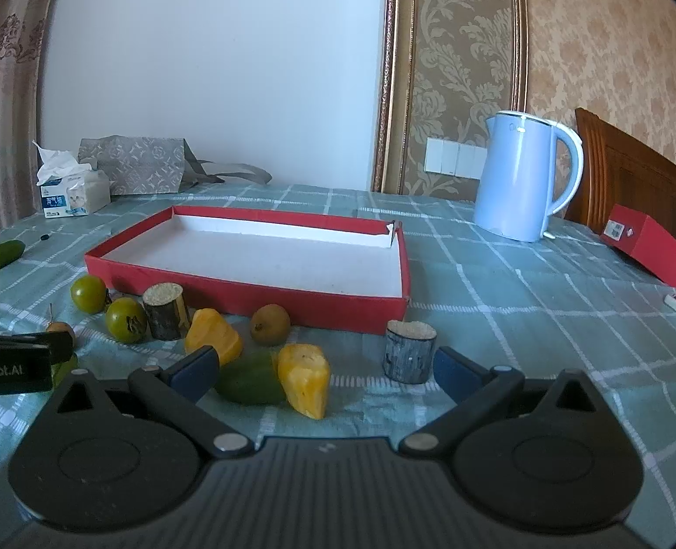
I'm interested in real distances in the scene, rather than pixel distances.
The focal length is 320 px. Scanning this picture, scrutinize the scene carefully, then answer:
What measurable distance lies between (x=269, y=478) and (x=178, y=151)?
2.209 feet

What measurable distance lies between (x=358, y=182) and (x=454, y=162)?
272 millimetres

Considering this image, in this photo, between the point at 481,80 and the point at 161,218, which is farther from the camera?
the point at 481,80

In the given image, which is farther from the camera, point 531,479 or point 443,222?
point 443,222

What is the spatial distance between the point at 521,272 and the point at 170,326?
16.56 inches

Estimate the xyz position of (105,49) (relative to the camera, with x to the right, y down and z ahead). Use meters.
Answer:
(-0.764, -0.750, 0.671)

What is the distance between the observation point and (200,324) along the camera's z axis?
0.203 m

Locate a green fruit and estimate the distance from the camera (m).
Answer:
[248, 379], 0.171 m

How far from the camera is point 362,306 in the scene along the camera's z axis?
0.792ft

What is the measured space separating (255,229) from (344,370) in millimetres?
267

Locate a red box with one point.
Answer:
(641, 246)

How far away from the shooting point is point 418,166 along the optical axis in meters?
0.789

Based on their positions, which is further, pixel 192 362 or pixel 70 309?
pixel 70 309

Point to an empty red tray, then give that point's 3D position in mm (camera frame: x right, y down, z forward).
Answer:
(248, 294), at (-69, 15, 246)

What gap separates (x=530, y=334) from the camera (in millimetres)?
268

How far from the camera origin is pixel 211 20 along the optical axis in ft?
2.208

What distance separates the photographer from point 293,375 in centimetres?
16.1

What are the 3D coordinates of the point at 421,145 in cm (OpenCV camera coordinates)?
(21.6, -32.6, 76.7)

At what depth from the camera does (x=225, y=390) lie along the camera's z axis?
17.3 centimetres

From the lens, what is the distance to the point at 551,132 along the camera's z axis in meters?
0.455

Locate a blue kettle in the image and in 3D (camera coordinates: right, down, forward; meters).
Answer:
(528, 176), at (0.344, -0.174, 0.496)
